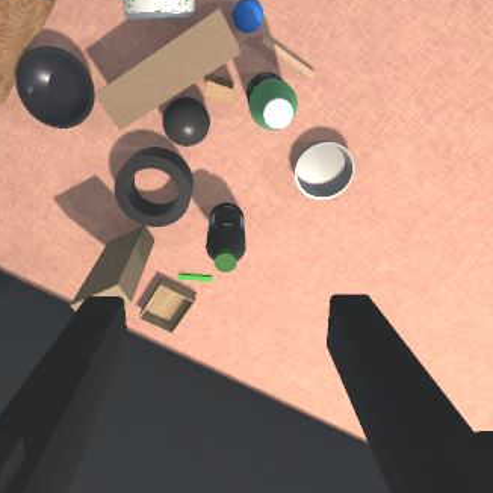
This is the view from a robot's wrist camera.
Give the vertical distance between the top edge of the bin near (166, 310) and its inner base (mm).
26 millimetres.
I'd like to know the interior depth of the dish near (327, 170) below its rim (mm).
27 millimetres.
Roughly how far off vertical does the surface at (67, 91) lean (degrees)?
90°.
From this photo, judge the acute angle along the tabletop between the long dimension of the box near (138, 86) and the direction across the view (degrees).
29°.
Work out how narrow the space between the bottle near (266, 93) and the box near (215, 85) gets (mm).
21 millimetres.
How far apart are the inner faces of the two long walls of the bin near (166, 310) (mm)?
66 millimetres.
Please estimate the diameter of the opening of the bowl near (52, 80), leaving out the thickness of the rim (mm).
98 millimetres.
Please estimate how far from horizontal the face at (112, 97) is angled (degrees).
0°.
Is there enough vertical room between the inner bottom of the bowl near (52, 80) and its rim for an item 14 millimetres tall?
Yes.
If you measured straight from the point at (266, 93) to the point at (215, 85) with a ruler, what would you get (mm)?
78 millimetres.
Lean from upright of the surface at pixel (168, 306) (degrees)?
90°.
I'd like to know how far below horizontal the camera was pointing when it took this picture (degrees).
60°.
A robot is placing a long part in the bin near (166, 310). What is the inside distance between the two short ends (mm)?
84 millimetres.
